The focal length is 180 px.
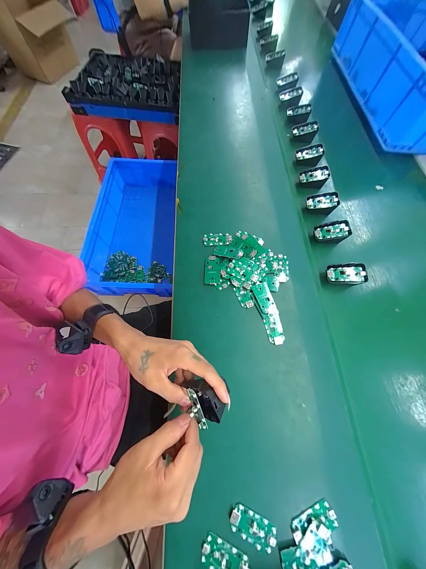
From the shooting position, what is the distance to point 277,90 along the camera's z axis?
0.673 m

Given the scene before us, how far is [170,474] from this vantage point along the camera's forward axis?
0.185 m

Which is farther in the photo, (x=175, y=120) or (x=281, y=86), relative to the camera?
(x=175, y=120)

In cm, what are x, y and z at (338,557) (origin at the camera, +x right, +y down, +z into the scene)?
(16.6, 36.0, 24.2)

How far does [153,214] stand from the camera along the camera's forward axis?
101.4 cm

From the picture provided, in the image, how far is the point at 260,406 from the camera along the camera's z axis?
0.306m

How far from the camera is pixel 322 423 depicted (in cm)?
30.1

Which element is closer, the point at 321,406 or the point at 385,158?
the point at 321,406

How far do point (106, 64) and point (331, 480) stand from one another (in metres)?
1.808

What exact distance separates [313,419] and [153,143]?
186.9 cm

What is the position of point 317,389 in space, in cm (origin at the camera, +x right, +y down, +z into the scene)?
(18.1, 18.1, 31.7)

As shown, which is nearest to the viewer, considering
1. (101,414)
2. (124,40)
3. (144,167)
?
(101,414)

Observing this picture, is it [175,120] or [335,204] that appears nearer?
[335,204]

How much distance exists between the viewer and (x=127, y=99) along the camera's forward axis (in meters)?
0.971

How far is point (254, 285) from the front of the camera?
375 millimetres

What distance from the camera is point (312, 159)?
20.13 inches

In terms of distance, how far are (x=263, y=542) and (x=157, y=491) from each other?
0.210m

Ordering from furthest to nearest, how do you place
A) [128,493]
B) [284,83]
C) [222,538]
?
[284,83] > [222,538] > [128,493]

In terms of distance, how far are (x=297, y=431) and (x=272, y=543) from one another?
135mm

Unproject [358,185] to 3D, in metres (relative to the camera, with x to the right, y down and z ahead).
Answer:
(0.530, -0.358, 0.666)

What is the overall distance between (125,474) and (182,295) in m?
0.261

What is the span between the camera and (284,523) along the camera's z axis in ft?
0.842

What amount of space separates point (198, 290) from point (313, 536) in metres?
0.391
